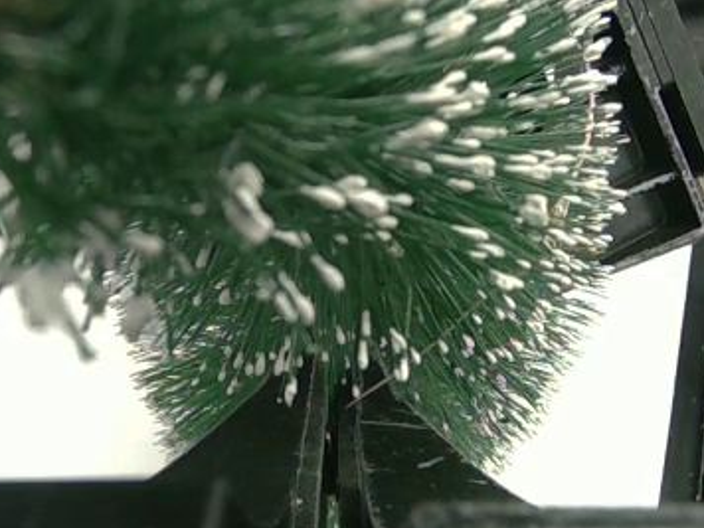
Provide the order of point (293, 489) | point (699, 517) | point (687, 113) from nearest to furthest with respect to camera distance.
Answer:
point (699, 517) < point (293, 489) < point (687, 113)

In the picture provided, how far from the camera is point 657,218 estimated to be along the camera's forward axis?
26.7 centimetres

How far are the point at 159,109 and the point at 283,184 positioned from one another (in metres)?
0.016

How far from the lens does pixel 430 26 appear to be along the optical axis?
0.301 feet

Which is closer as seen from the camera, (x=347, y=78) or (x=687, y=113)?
(x=347, y=78)

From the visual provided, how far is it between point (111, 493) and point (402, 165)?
66 millimetres

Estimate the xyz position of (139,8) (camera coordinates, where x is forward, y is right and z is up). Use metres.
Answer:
(0.080, -0.022, 0.027)

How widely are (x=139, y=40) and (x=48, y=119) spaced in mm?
13

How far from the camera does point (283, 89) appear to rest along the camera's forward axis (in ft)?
0.282

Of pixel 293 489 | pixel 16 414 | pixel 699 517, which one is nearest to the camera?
pixel 699 517

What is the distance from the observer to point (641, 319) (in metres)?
0.503

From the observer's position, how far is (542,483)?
1.372 ft

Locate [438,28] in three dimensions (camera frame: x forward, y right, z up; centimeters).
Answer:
(9.3, 1.0, 2.8)

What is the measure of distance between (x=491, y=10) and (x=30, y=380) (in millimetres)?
386

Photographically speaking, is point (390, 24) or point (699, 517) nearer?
point (699, 517)

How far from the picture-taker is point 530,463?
1.393 feet

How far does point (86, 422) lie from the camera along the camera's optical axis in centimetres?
40.6

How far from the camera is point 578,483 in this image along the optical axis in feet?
1.381

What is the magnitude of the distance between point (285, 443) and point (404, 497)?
0.021 metres

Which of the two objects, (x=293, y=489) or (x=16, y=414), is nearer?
(x=293, y=489)

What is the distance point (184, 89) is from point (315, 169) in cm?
1.7

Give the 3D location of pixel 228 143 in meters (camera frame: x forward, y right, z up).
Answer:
(0.085, -0.014, 0.013)

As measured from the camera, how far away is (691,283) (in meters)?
0.532
